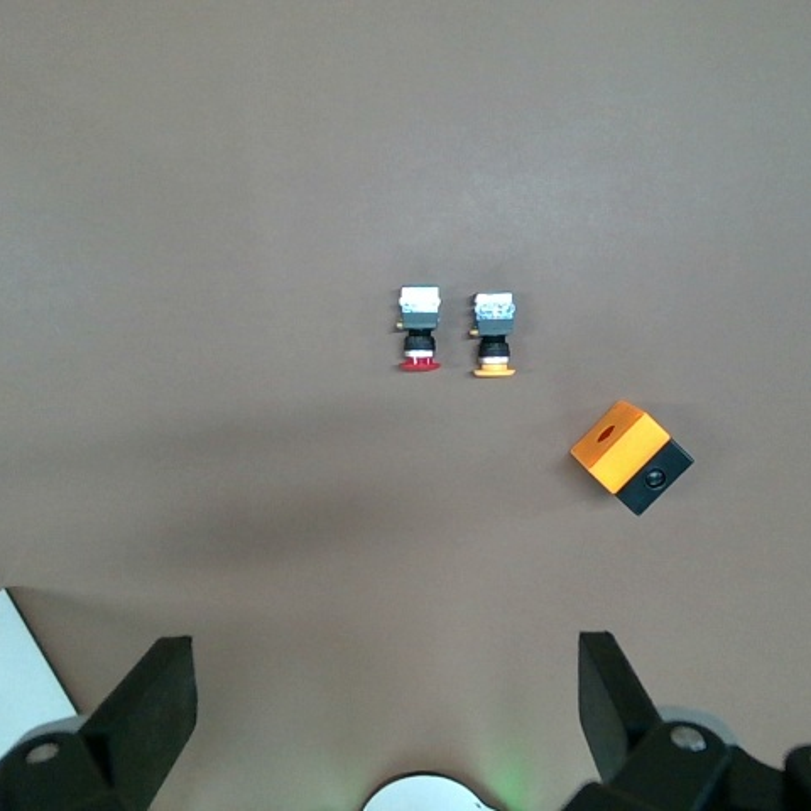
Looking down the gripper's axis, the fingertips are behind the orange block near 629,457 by 405 mm.
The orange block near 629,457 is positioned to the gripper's right.
